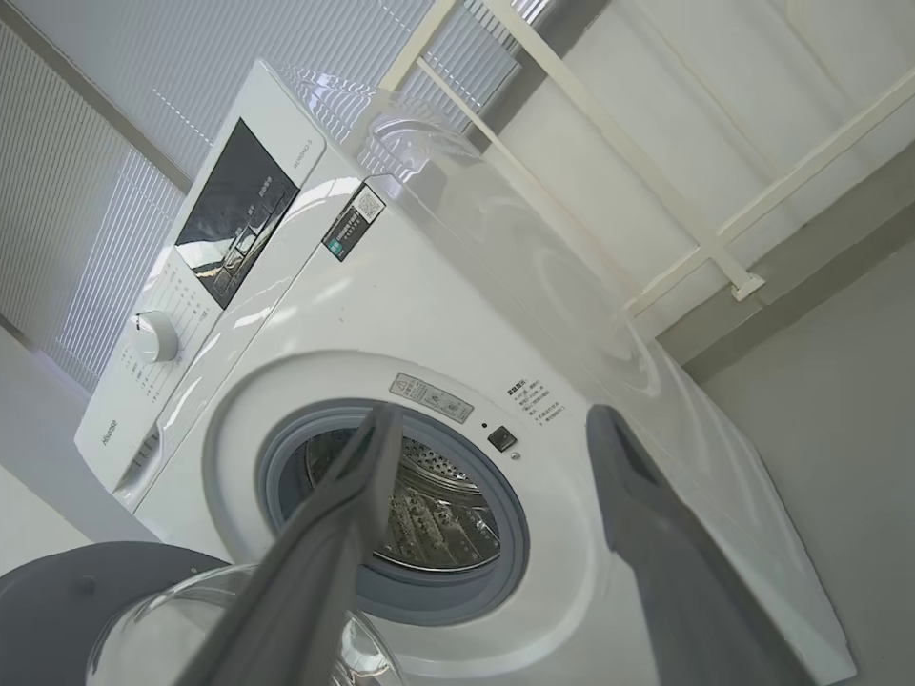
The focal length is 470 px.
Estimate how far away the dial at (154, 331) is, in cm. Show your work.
Actual span ≈ 5.1 cm
Opposite edges: (150, 310), (160, 361)
Span in pixels = sqrt((160 - 150)^2 + (361 - 310)^2) = 52 px
Depth = focal length * actual span / span in pixels = 470 * 5.1 / 52 = 46.1 cm
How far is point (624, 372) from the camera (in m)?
0.513
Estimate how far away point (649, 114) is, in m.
1.019
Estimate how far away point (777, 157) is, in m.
0.999
